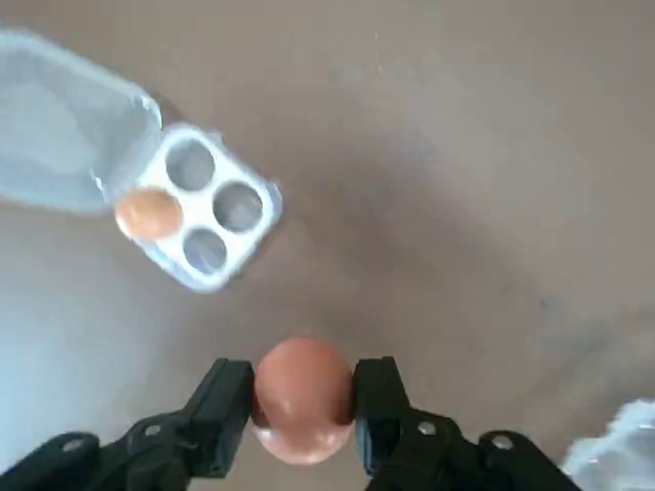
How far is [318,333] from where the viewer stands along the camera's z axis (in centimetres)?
34.3

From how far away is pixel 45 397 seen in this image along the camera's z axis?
414 mm

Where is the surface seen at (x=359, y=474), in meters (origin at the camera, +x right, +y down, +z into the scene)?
(0.028, 0.214, 0.375)

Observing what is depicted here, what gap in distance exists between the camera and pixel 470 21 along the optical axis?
265 mm

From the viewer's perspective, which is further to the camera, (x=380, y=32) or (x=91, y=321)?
(x=91, y=321)

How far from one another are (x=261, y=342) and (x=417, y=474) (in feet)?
0.95

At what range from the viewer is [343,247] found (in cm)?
32.0

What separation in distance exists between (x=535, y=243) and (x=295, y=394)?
0.24 m

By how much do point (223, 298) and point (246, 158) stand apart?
0.12 metres

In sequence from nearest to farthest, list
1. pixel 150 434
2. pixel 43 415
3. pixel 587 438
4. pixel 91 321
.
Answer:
pixel 150 434 < pixel 587 438 < pixel 91 321 < pixel 43 415

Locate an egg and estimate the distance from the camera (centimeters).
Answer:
(302, 402), 12.0 centimeters

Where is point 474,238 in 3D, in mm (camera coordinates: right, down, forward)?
(109, -8, 301)

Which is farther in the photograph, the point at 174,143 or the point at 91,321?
the point at 91,321

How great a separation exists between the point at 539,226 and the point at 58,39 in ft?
1.32

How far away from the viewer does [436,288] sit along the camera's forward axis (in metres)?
0.32

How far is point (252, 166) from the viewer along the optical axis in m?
0.32

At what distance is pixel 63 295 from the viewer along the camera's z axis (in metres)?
0.38

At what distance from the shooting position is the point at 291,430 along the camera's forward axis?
120 mm
